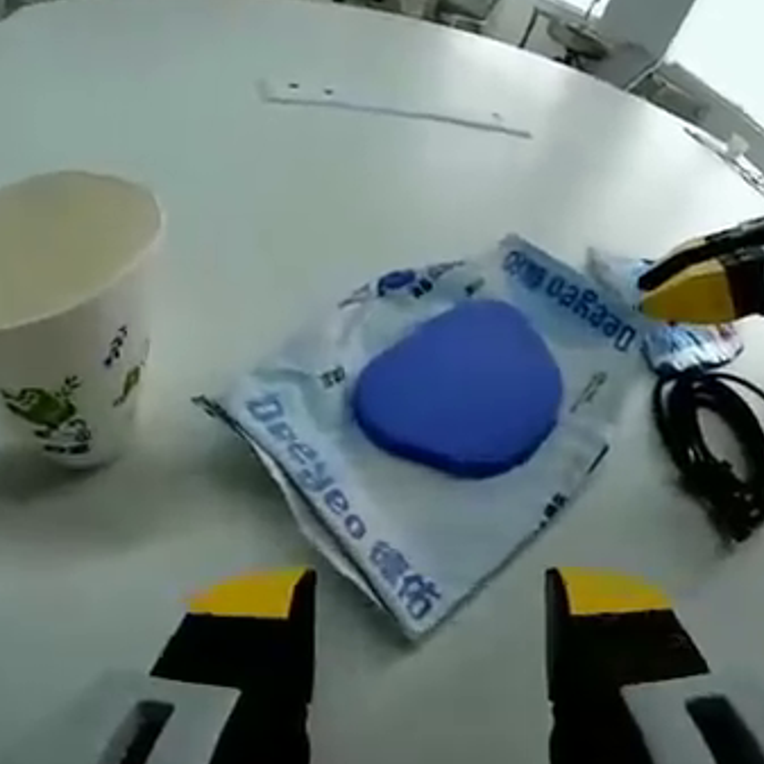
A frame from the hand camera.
Q1. Suppose the pouch were placed in the cup's spot. Would it appear larger in the camera image than it does now?
A1. Yes

Q2. From this camera angle, which side of the cup should you search to find the pouch: right or left?
A2. Right

Q3. Measuring each object's horizontal distance from the right edge of the image, which is closer, the pouch or the cup?
A3. The pouch

Q4. Would the pouch lead if the cup and the pouch got reeled in toward the camera together?
A4. No

Q5. If the image is read out row by row starting from the top, is the pouch reached before the cup?
A5. No

